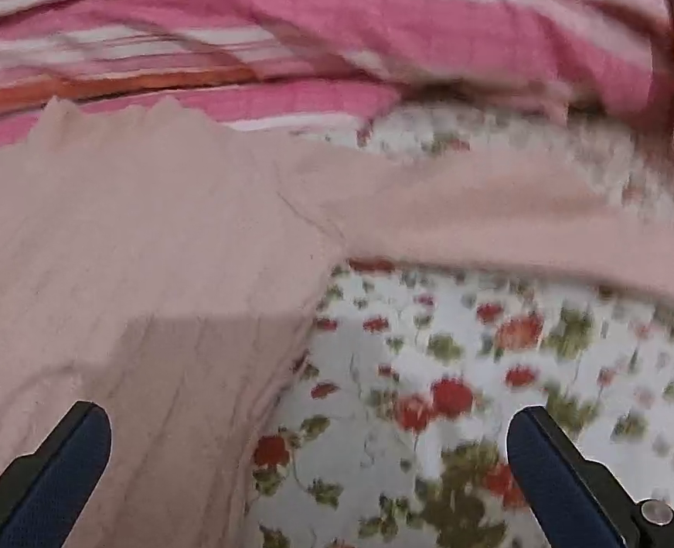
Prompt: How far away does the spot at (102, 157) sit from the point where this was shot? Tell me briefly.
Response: Seen from the camera, the spot at (102, 157) lies at a depth of 0.33 m.

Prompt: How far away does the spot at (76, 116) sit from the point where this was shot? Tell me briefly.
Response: Seen from the camera, the spot at (76, 116) lies at a depth of 0.36 m.

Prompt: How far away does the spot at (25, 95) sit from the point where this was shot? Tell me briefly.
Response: Seen from the camera, the spot at (25, 95) lies at a depth of 0.40 m.

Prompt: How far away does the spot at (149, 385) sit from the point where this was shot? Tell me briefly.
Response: Seen from the camera, the spot at (149, 385) lies at a depth of 0.17 m.

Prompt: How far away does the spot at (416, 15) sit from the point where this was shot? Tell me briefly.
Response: Seen from the camera, the spot at (416, 15) lies at a depth of 0.37 m.

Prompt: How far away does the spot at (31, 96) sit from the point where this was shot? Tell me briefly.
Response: Seen from the camera, the spot at (31, 96) lies at a depth of 0.41 m.

